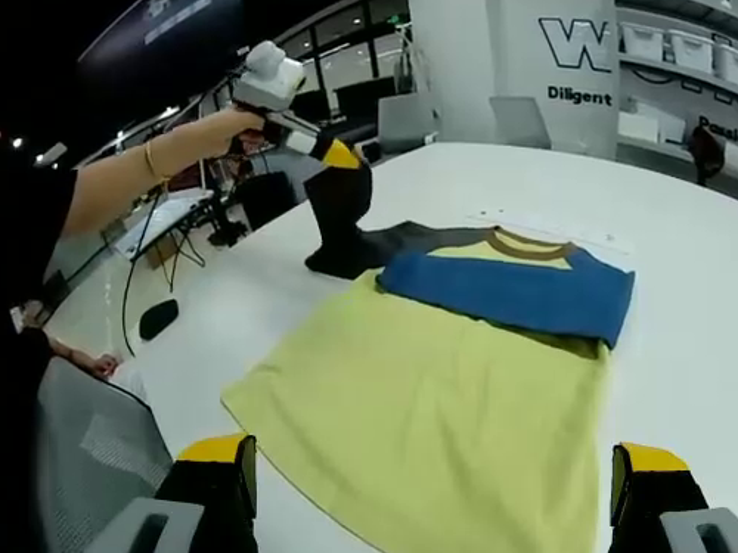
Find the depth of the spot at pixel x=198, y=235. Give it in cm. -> Depth: 354.9 cm.
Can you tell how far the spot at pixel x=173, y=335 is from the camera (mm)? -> 447 mm or so.
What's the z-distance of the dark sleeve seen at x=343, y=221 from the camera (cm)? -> 42.3 cm or so.
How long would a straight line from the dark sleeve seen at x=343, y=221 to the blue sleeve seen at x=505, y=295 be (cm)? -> I'd say 23.3 cm.
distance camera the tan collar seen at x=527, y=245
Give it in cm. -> 40.9 cm from the camera.
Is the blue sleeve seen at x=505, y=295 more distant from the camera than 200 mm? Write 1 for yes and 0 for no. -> 1
